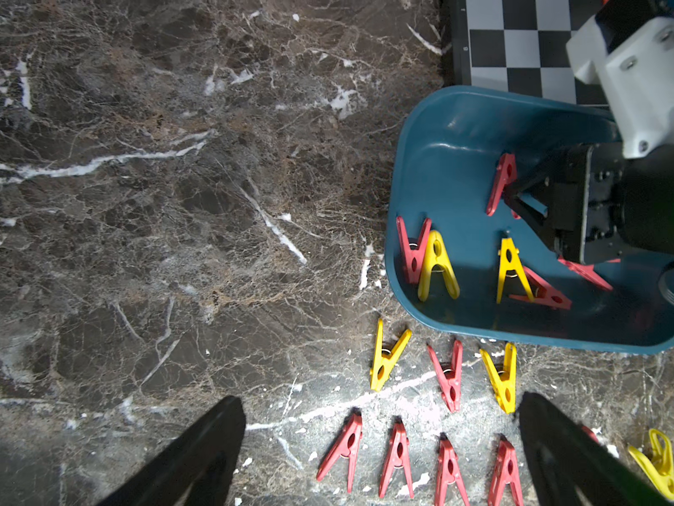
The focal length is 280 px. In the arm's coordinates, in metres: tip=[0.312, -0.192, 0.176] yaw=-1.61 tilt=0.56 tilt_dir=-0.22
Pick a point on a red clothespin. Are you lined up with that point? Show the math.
Red clothespin: pixel (346, 443)
Where the gripper would land: (357, 321)
Offset right in the image ≈ -0.009 m
Offset up in the image ≈ -0.092 m
Image right, in the arm's axes = (cos(yaw), sin(yaw)) = (cos(-1.61), sin(-1.61)) = (-0.039, -0.999)
Image up, in the arm's axes = (-sin(yaw), cos(yaw)) = (0.999, -0.039)
Move = offset right × image right + offset up × image up = -0.009 × (-0.039, -0.999) + (-0.092) × (0.999, -0.039) = (-0.092, 0.013) m
Goal = tip + move = (0.312, -0.192) + (-0.092, 0.013) = (0.220, -0.179) m
Length of the move = √((-0.092)² + 0.013²) = 0.093 m
Lined up (within 0.02 m)? 0.093 ≥ 0.02, so no
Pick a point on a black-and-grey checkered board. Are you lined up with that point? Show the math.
Black-and-grey checkered board: pixel (520, 32)
Where the gripper would land: (357, 321)
Offset right in the image ≈ 0.143 m
Offset up in the image ≈ 0.239 m
Image right, in the arm's axes = (cos(yaw), sin(yaw)) = (cos(-1.61), sin(-1.61)) = (-0.039, -0.999)
Image up, in the arm's axes = (-sin(yaw), cos(yaw)) = (0.999, -0.039)
Move = offset right × image right + offset up × image up = 0.143 × (-0.039, -0.999) + 0.239 × (0.999, -0.039) = (0.233, -0.152) m
Goal = tip + move = (0.312, -0.192) + (0.233, -0.152) = (0.545, -0.344) m
Length of the move = √(0.233² + (-0.152)²) = 0.278 m
Lined up (within 0.02 m)? 0.278 ≥ 0.02, so no
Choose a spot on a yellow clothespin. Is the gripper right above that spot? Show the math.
Yellow clothespin: pixel (658, 468)
Where the gripper would land: (357, 321)
Offset right in the image ≈ 0.281 m
Offset up in the image ≈ -0.131 m
Image right, in the arm's axes = (cos(yaw), sin(yaw)) = (cos(-1.61), sin(-1.61)) = (-0.039, -0.999)
Image up, in the arm's axes = (-sin(yaw), cos(yaw)) = (0.999, -0.039)
Move = offset right × image right + offset up × image up = 0.281 × (-0.039, -0.999) + (-0.131) × (0.999, -0.039) = (-0.142, -0.276) m
Goal = tip + move = (0.312, -0.192) + (-0.142, -0.276) = (0.170, -0.468) m
Length of the move = √((-0.142)² + (-0.276)²) = 0.310 m
Lined up (within 0.02 m)? 0.310 ≥ 0.02, so no
